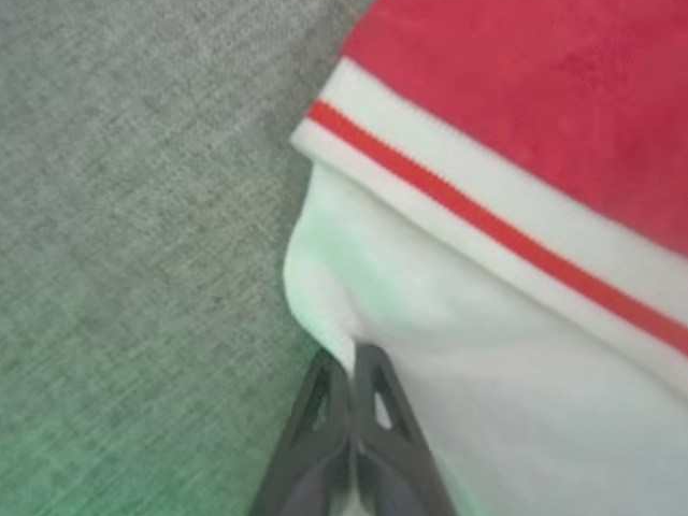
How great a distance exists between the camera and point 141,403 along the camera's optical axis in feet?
0.312

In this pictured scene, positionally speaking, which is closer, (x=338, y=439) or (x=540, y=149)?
(x=338, y=439)

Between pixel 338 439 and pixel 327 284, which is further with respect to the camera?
pixel 327 284

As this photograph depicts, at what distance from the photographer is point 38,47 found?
0.099m

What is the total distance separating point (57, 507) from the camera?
0.091m

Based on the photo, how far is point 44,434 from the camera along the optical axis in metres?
0.092

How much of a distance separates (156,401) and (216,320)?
0.059 ft

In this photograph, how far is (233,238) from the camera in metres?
0.100

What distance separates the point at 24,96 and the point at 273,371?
68 mm

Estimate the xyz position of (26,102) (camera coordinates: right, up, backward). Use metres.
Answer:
(-0.058, 0.028, -0.098)

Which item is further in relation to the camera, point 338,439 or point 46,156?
point 46,156

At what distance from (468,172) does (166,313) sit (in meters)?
0.062

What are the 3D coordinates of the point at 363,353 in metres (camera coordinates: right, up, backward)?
(0.004, -0.017, -0.094)

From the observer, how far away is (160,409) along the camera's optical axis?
0.314ft

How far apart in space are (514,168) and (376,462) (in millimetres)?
59

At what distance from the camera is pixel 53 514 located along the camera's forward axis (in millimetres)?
91

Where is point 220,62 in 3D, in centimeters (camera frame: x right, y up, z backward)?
(-2.4, 3.8, -10.3)

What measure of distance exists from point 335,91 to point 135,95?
1.47 inches

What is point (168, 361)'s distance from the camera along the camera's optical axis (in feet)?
0.316

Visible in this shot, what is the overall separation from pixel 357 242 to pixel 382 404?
0.099ft

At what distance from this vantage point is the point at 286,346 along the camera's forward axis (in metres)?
0.099
